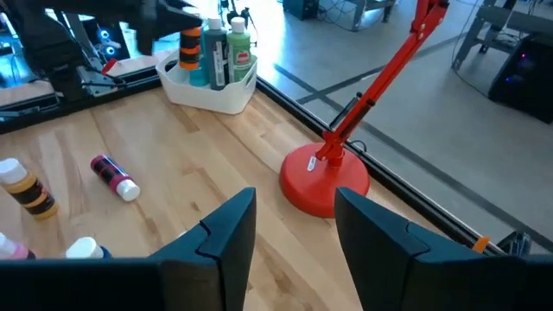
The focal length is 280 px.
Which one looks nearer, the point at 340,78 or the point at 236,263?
the point at 236,263

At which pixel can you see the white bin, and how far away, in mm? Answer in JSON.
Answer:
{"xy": [212, 93], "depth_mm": 575}

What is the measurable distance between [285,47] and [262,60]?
1.172ft

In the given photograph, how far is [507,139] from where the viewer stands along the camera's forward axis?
1.90m

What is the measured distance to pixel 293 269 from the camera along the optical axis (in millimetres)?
368

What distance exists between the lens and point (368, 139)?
186.3 cm

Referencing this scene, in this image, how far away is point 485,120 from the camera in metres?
2.05

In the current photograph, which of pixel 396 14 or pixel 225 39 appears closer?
pixel 225 39

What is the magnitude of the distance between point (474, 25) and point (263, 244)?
2.89 metres

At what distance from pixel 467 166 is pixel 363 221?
78.69 inches

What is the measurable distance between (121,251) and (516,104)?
2.74m

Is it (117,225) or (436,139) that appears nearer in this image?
(117,225)

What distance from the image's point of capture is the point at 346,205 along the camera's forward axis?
0.09 metres

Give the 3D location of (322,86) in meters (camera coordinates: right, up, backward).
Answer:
(0.391, 0.542, -2.310)

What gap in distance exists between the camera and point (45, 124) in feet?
1.85

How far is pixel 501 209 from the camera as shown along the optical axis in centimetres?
148.5

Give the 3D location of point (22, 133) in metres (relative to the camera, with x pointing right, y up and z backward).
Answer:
(-0.493, 0.037, -0.542)

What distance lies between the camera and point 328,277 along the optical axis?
1.189 ft
